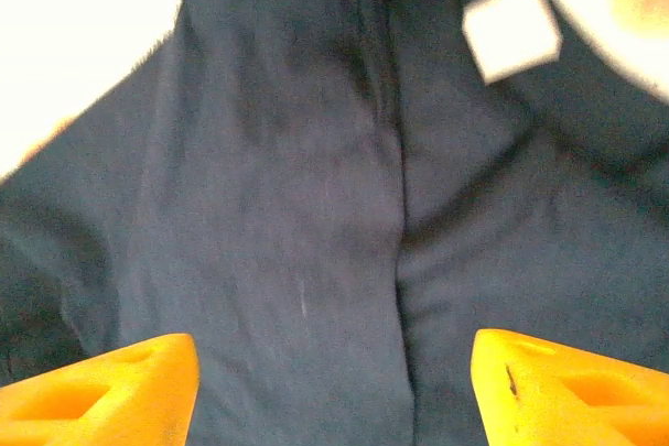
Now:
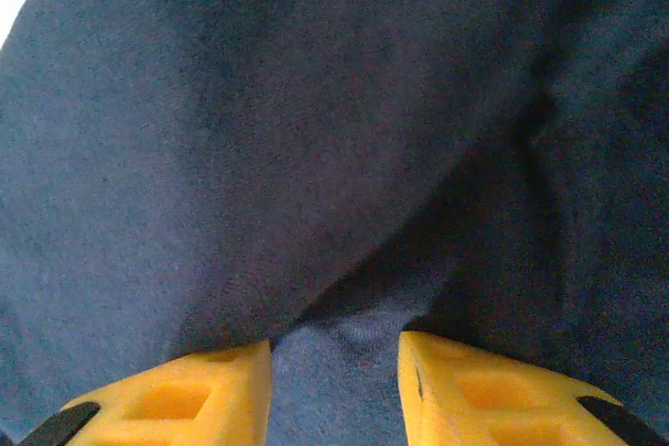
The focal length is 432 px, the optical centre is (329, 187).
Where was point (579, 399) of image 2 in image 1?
on the gripper
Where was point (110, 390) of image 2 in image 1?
on the gripper
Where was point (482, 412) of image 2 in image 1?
on the gripper
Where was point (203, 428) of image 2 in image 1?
on the gripper
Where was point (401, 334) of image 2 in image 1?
on the gripper
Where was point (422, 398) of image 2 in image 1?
on the gripper
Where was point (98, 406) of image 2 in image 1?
on the gripper
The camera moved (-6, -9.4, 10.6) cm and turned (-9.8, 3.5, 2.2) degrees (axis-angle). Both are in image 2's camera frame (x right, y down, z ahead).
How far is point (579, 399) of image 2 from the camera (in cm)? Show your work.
In image 1: it moves with the camera, so can't triangulate
Depth ≈ 6.2 cm
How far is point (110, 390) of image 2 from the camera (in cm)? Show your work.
In image 1: it moves with the camera, so can't triangulate
Depth ≈ 6.7 cm
